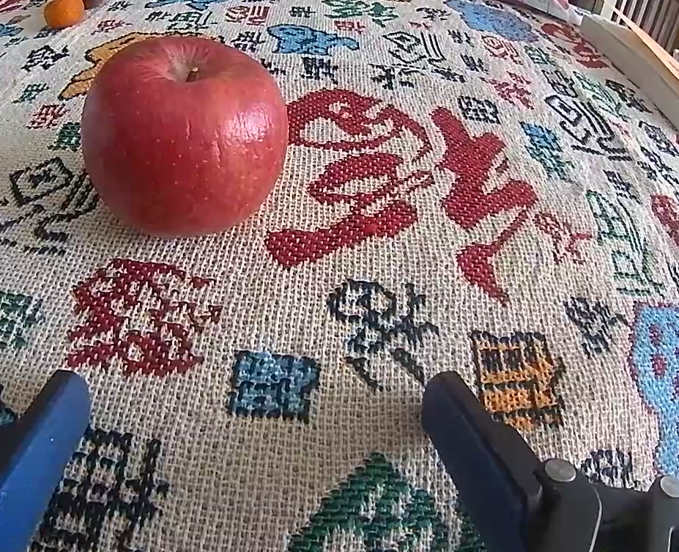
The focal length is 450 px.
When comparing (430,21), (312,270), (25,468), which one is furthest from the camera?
(430,21)

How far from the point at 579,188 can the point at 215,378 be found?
0.186m

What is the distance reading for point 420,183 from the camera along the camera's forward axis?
0.178 m

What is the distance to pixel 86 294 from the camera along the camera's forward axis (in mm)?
123

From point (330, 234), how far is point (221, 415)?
0.237ft

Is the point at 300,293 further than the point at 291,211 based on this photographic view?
No

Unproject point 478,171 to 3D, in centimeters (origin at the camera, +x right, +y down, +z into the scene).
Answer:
(6.3, -4.5, 19.1)

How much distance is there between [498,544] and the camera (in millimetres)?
71

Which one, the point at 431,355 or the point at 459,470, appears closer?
the point at 459,470

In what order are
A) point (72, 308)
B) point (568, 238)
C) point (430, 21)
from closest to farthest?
point (72, 308)
point (568, 238)
point (430, 21)

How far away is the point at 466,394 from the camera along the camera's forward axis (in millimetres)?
101

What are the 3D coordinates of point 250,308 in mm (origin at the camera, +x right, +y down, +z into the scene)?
(-26, 10, 130)

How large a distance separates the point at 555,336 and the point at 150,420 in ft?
0.421

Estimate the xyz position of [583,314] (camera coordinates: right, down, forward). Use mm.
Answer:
(91, 15, 149)

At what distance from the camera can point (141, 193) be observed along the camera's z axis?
11.3cm

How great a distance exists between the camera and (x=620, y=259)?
17.1cm

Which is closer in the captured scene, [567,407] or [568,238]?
[567,407]

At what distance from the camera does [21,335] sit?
10.9cm

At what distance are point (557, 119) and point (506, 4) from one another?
26.4cm

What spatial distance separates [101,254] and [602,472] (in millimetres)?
174

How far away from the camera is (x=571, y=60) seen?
12.57 inches

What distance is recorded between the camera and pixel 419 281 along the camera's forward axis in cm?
14.6

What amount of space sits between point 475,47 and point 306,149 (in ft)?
0.633
